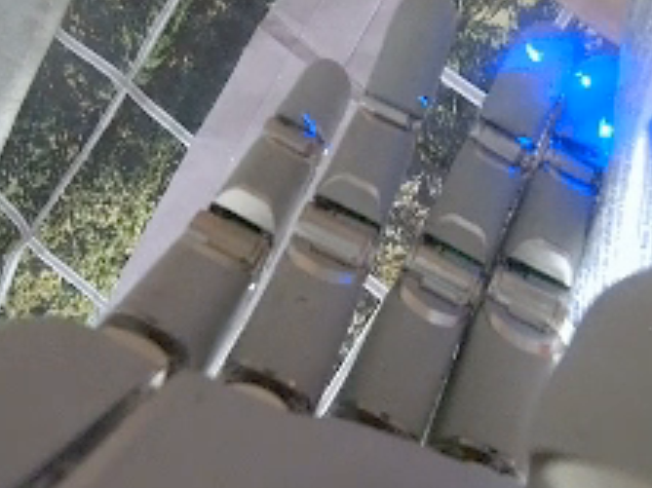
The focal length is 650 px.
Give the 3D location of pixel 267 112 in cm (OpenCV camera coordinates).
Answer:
(-5.4, -12.5, 69.5)

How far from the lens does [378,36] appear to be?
2.156 ft

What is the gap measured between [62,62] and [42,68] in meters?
0.030

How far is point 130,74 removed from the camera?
0.779m

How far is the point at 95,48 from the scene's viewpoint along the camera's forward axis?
2.630ft

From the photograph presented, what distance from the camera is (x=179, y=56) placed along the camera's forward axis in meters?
0.752

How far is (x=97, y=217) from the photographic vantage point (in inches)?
30.46

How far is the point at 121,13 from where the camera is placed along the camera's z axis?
789 mm

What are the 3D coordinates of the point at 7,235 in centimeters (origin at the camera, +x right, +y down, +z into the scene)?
(-36.4, -0.8, 82.8)

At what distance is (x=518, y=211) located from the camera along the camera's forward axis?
12.4 cm

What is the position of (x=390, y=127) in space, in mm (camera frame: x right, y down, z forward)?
(14, -21, 130)

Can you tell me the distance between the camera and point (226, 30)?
72.9 centimetres

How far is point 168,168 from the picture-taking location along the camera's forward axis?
0.741 m
